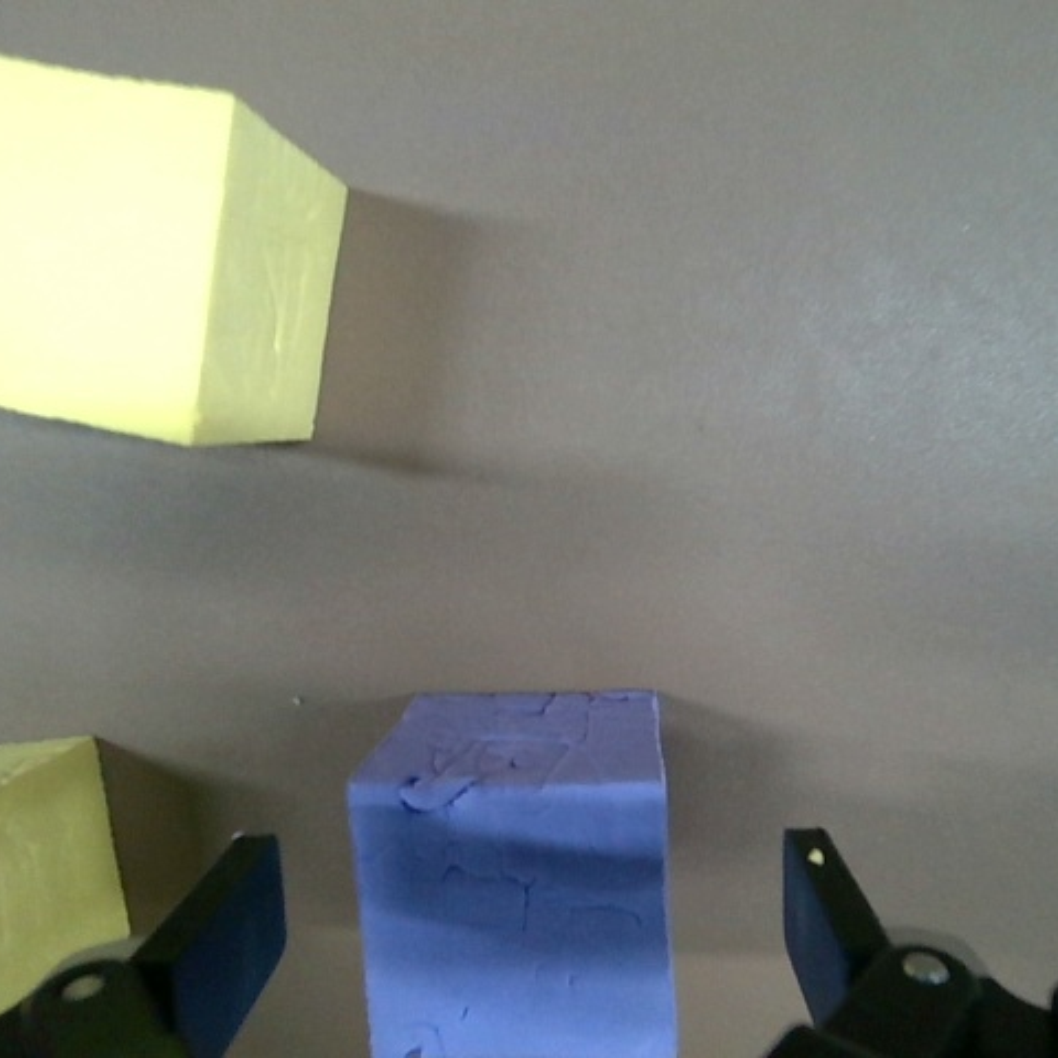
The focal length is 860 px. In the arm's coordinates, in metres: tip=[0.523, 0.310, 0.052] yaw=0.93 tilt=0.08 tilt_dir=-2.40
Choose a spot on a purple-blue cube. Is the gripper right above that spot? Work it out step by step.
Purple-blue cube: at (514, 860)
Going straight down, the gripper lands at: (535, 843)
Error right in the image ≈ -0.002 m
Error up in the image ≈ -0.002 m
Image right, in the arm's axes = (cos(yaw), sin(yaw)) = (cos(0.93), sin(0.93)) = (0.598, 0.802)
Image up, in the arm's axes = (-sin(yaw), cos(yaw)) = (-0.802, 0.598)
Move = error right × image right + error up × image up = -0.002 × (0.598, 0.802) + (-0.002) × (-0.802, 0.598) = (0.000, -0.003) m
Target = tip + move = (0.523, 0.310) + (0.000, -0.003) = (0.523, 0.307) m
Distance to move = √(0.000² + (-0.003)²) = 0.003 m
Lined up (within 0.02 m)? 0.003 < 0.02, so yes
